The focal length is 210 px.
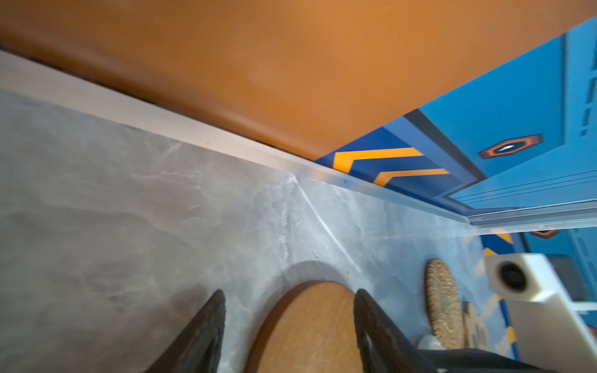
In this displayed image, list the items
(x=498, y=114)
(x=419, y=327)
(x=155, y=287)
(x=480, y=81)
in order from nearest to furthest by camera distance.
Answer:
(x=155, y=287), (x=480, y=81), (x=498, y=114), (x=419, y=327)

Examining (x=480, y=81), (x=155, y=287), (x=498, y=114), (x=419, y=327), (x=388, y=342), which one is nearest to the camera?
(x=388, y=342)

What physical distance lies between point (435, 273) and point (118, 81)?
0.36 meters

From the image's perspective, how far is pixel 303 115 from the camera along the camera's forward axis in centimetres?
14.7

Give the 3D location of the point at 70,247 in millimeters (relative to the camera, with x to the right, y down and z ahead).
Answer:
(-83, 23, 78)

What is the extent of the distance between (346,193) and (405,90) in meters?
0.10

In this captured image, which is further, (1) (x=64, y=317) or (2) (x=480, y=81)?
(2) (x=480, y=81)

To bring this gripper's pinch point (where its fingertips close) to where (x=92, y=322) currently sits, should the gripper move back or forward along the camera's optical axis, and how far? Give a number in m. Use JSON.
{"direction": "back", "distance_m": 0.017}

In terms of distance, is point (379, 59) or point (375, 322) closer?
point (375, 322)

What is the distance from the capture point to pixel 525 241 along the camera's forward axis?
1.627ft

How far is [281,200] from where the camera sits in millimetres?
148

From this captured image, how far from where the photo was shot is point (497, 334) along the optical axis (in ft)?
1.32

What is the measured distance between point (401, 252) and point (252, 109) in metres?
0.22

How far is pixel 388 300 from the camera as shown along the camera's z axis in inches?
7.89

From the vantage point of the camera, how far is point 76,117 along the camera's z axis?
0.09 m

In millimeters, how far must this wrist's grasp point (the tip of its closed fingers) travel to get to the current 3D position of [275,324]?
28

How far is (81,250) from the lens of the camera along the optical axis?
0.263 feet

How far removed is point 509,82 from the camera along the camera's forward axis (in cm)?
12.5

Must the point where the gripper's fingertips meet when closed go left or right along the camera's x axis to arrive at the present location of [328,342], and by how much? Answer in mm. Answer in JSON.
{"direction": "right", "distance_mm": 24}

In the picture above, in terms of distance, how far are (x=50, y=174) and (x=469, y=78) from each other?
206mm

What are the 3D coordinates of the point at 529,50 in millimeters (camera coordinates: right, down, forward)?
(120, -62, 105)

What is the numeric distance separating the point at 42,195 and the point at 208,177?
0.06m

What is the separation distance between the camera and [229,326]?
107 mm

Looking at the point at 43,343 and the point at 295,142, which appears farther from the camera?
the point at 295,142

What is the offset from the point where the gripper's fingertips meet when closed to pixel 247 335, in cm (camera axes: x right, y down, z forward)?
(-2.2, 2.6, 1.8)

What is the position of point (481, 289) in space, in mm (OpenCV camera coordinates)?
(370, 193, 405)

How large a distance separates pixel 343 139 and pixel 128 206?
152 millimetres
